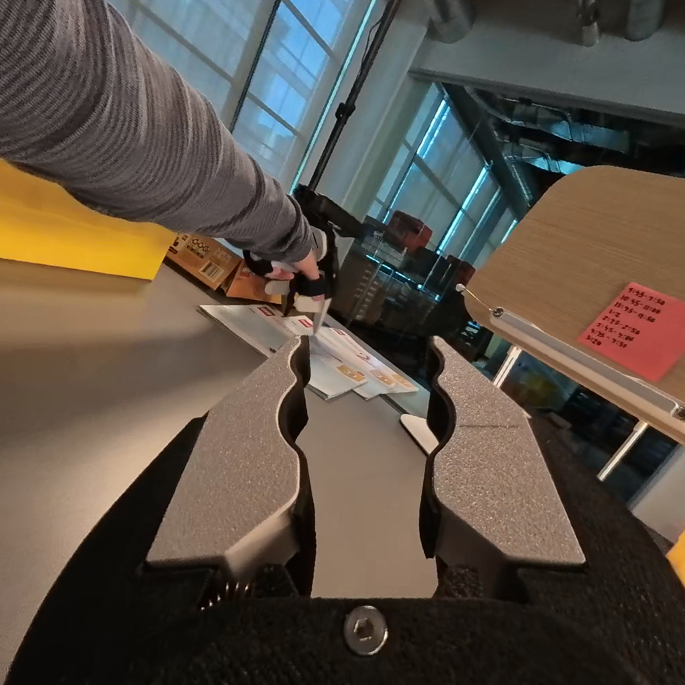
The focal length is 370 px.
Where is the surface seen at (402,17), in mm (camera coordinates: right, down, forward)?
(545, -2739, 3397)

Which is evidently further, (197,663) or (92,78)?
(92,78)

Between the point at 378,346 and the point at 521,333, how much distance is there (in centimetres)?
384.6

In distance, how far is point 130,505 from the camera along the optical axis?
73 mm

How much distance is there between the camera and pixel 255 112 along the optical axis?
126.42 inches

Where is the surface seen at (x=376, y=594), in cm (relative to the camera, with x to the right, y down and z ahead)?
(1.9, 13.8, 18.9)

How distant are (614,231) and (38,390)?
1.695 feet

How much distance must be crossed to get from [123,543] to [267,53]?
147.61 inches

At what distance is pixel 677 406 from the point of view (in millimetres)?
271

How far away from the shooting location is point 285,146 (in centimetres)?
351.8

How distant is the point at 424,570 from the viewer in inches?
8.72

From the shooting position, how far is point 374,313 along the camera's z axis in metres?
4.438

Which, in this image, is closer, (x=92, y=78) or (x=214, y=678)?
(x=214, y=678)

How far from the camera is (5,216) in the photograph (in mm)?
327

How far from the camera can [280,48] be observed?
3.107 meters

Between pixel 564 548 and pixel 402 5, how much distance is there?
446.0 cm

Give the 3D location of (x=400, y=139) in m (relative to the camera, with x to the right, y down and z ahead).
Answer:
(0.589, -1.935, 3.759)

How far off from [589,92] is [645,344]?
3072 millimetres

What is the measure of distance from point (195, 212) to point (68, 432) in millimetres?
175

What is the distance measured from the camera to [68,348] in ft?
0.883
